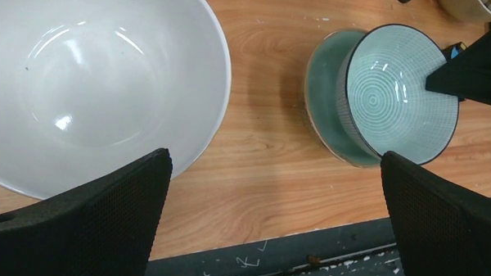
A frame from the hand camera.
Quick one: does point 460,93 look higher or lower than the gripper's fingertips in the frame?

higher

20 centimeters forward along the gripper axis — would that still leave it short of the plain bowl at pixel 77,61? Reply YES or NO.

NO

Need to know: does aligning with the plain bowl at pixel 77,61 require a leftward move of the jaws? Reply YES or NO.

YES

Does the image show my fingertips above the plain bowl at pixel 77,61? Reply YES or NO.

NO

